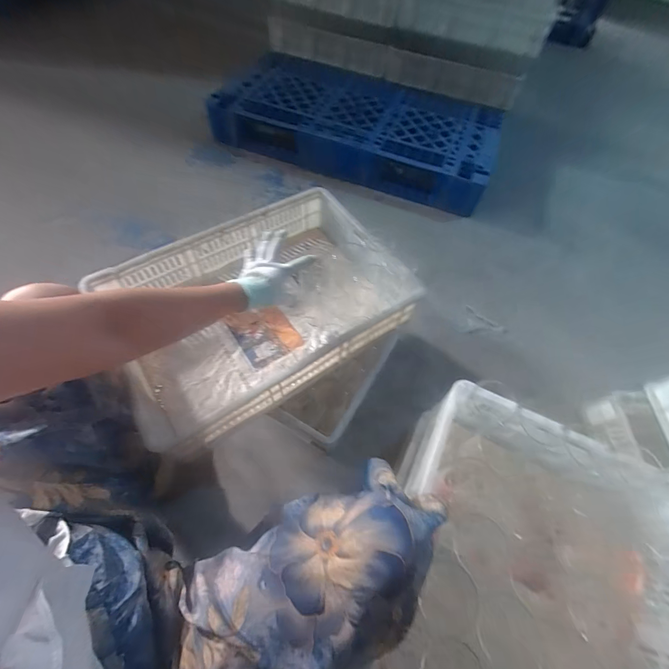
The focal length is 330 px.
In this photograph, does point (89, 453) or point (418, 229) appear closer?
point (89, 453)

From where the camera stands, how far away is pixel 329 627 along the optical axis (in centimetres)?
31.5

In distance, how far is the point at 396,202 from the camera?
134.3 cm

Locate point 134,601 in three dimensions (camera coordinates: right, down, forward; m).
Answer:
(-0.206, 0.275, 0.338)

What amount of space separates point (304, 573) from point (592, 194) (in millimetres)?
2034

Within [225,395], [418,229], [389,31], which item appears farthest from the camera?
[389,31]

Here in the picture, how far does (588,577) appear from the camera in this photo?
50.8 cm

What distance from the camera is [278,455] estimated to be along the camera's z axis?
0.794 m

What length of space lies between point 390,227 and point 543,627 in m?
1.155

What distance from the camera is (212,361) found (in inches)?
27.90

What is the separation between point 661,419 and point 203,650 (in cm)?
94.9

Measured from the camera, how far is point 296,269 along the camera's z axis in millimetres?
598

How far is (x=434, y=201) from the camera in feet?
4.487

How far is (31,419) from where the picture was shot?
41.0 cm

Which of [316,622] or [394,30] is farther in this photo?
[394,30]

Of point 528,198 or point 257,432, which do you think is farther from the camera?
point 528,198

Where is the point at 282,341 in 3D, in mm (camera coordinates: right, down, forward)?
(-117, 15, 739)

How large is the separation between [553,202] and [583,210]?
0.153 m

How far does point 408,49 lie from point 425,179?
66.6 centimetres

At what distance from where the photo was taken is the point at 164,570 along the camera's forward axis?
0.411 m

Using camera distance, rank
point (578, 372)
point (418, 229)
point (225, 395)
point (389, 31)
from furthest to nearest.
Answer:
point (389, 31)
point (418, 229)
point (578, 372)
point (225, 395)

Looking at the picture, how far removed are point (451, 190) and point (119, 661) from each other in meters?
1.483

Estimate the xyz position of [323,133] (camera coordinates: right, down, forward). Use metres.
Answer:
(-0.046, -0.805, 1.312)
